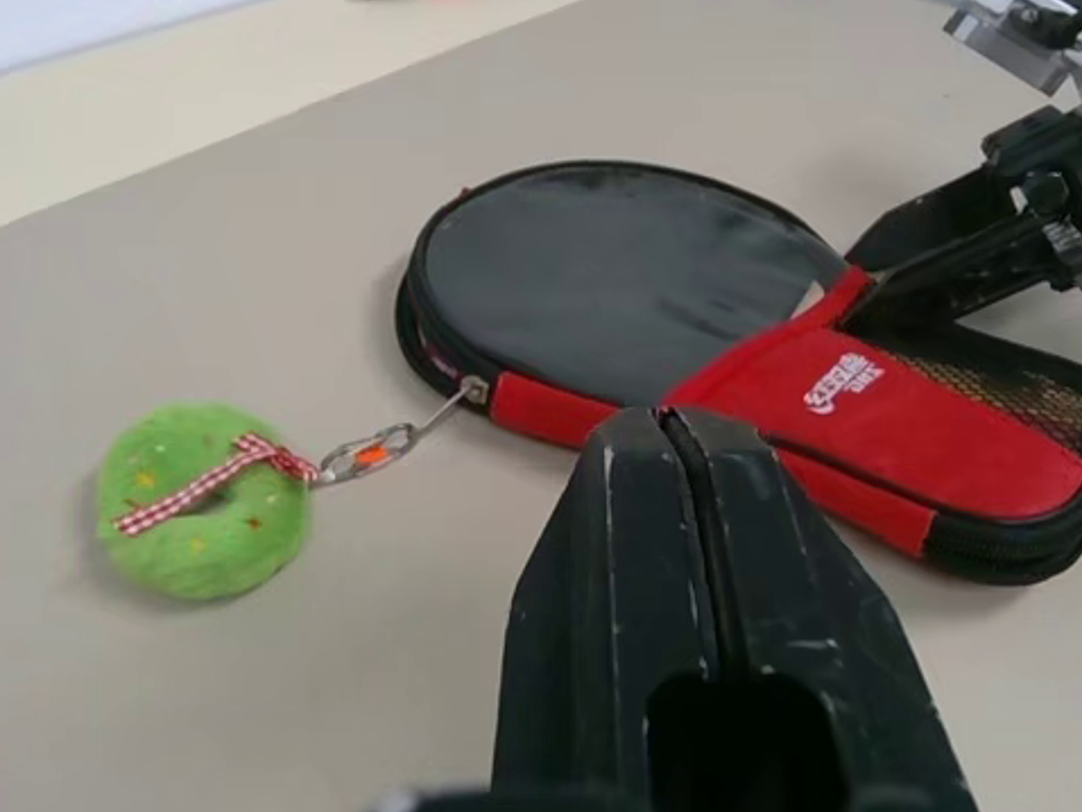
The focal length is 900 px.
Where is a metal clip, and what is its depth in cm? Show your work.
Pixel: (349, 460)
Edge pixels: (313, 482), (485, 390)
Span in pixels = √((485 - 313)² + (482 - 390)²) = 195 px
Real span ≈ 6.4 cm
Depth = focal length · real span / span in pixels = 900 · 6.4 / 195 = 29.5 cm
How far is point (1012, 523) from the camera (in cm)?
25.5
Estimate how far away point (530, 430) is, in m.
0.304
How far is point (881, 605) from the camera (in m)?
0.067
